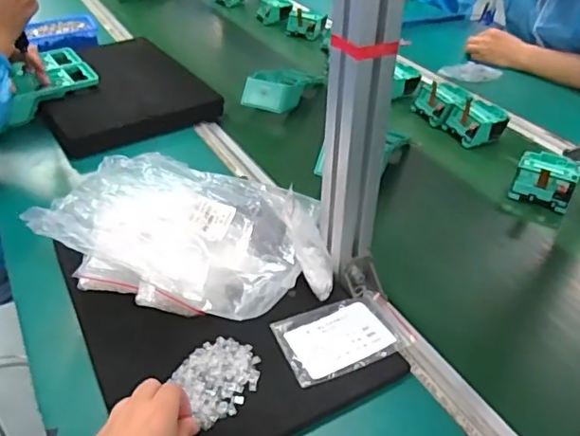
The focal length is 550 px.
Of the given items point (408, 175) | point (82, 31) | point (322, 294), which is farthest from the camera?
point (82, 31)

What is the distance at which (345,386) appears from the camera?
474 millimetres

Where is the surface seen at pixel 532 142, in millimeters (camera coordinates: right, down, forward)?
(382, -119, 863)

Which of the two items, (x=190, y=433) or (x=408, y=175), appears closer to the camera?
(x=190, y=433)

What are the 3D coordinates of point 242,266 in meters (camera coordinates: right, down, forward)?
(-0.046, 0.047, 0.530)

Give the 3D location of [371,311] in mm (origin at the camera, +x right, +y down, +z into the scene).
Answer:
(80, 92, 537)

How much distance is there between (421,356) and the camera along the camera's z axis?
1.671ft

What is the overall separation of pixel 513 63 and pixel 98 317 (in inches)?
35.09

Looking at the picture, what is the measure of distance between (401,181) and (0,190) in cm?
55.3

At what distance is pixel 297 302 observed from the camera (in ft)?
1.794

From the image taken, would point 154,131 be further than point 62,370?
Yes

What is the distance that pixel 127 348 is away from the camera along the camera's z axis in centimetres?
50.9

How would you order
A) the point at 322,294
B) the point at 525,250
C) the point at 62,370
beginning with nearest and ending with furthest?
the point at 62,370 < the point at 322,294 < the point at 525,250

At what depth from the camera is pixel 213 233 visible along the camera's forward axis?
55.3cm

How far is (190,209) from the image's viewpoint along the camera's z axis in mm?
576

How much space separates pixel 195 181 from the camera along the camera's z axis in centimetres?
62.3

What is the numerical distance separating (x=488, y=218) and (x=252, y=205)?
0.992 ft

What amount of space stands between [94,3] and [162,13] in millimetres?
197

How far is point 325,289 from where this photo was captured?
0.549m

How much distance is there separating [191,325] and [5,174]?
0.422m

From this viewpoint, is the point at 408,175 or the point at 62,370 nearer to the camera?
the point at 62,370

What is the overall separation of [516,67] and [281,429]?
877 mm

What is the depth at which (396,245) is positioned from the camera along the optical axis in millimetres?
700
